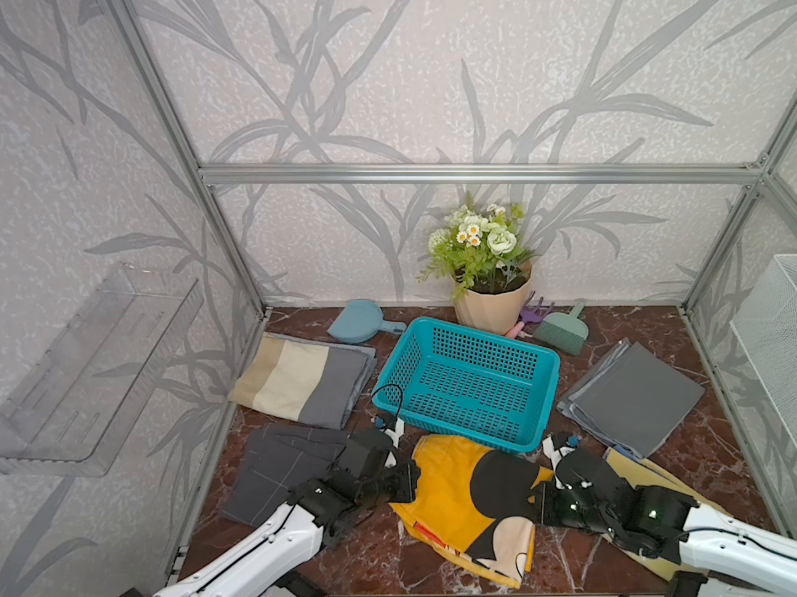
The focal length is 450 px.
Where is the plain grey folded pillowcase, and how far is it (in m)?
(628, 385), 1.086 m
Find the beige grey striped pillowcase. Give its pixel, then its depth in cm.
(304, 380), 106.3 cm
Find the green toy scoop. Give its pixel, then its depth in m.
(565, 331), 1.171 m
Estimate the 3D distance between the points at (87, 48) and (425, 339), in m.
0.77
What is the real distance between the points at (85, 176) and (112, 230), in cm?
8.9
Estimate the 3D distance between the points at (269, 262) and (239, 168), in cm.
25.8
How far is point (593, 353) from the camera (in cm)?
113.3
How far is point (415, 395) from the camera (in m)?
1.04
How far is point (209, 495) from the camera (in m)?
0.90
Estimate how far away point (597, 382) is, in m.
1.06
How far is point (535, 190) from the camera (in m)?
1.03
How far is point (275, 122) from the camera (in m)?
0.89
